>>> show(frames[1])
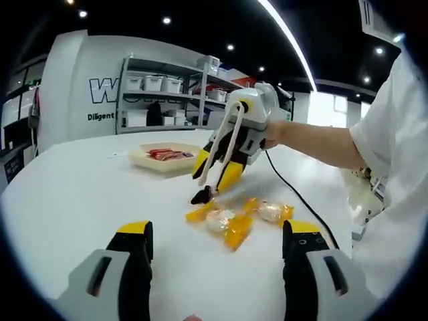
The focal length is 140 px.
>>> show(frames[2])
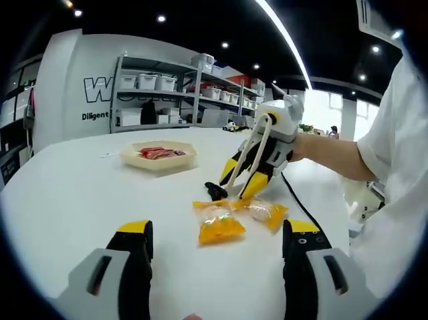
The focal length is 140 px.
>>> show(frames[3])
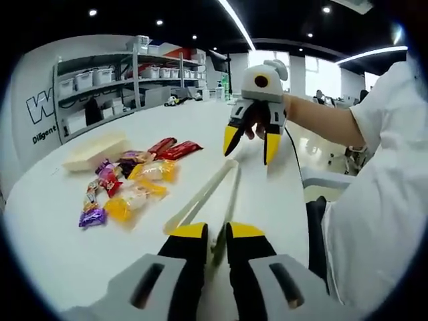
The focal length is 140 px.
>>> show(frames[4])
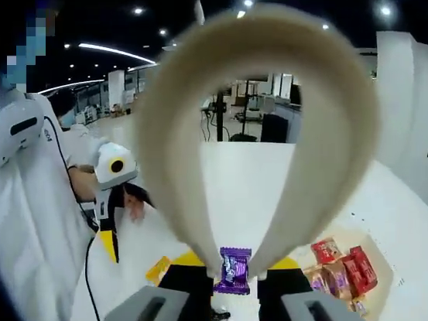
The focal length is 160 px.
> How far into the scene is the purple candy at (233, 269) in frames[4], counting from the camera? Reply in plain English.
Close to 9.4 centimeters.
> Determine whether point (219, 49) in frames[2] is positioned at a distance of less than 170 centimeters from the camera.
No.
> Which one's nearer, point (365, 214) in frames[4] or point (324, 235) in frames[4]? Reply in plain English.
The nearer one is point (324, 235) in frames[4].
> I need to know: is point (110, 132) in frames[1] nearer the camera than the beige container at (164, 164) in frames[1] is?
No.
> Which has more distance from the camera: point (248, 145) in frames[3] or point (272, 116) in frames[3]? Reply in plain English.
Looks like point (248, 145) in frames[3].
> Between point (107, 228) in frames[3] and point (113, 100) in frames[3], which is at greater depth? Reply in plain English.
Point (113, 100) in frames[3] is the more distant one.
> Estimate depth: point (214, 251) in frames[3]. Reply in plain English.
About 10.0 centimeters from the camera.
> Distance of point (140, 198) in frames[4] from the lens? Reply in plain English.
Somewhere near 29.2 centimeters.
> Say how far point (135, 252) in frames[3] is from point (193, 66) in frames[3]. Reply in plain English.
~470.8 centimeters
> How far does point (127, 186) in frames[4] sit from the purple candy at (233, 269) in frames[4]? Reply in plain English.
Straight line: 25.6 centimeters.
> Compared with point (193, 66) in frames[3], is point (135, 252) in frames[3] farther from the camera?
No.
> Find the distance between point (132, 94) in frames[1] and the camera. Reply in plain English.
I'd say 168.1 centimeters.
